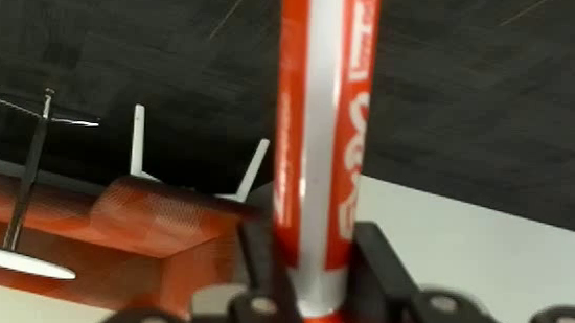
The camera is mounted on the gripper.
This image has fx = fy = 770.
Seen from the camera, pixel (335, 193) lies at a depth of 15 cm.
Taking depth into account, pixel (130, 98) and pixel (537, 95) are 163 cm apart.
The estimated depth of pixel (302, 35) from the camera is 14 cm.
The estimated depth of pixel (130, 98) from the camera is 335 cm.
